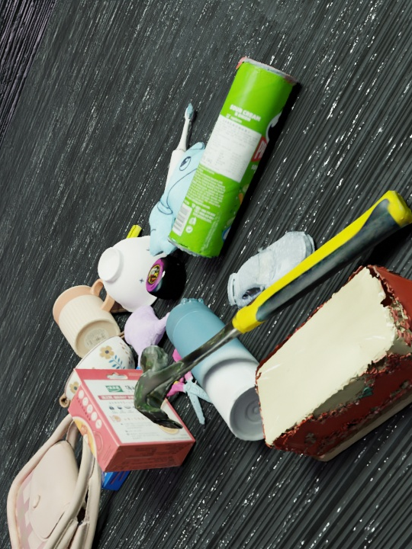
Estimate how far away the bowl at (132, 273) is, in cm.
103.2
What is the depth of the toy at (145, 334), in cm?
97.9
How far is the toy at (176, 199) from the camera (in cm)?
96.0
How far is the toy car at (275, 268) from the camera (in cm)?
73.6
